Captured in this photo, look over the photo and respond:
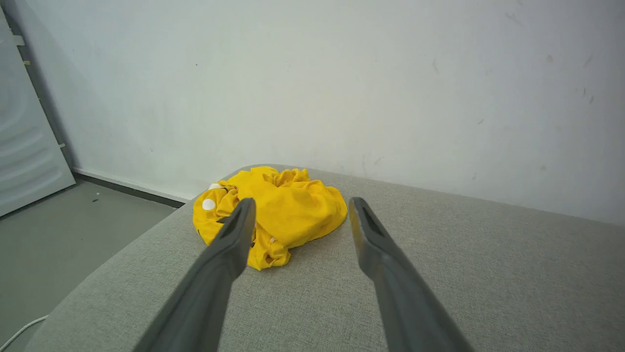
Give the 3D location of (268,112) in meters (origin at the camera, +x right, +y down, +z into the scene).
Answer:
(-0.124, -0.164, 0.703)

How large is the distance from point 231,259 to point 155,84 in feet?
3.08

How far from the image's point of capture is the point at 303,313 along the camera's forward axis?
242 millimetres

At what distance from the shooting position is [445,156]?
580mm

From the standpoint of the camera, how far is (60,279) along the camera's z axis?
2.363ft

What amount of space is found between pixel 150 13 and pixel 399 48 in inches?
28.33

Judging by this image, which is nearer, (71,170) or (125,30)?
(125,30)

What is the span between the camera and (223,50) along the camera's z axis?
668 mm

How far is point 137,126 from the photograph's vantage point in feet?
3.04

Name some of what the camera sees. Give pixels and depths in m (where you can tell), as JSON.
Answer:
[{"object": "garment", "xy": [287, 210], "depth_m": 0.287}, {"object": "pale panel", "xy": [24, 146]}]

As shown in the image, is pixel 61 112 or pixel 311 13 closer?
pixel 311 13

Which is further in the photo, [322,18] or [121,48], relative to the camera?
[121,48]

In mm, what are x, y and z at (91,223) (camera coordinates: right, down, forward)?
(-919, 227, 979)

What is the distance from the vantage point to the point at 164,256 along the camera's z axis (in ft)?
1.05

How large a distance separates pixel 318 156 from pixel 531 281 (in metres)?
0.52

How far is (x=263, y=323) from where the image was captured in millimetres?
235

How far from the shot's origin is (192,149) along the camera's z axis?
34.43 inches

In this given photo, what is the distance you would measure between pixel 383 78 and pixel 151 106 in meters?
0.80
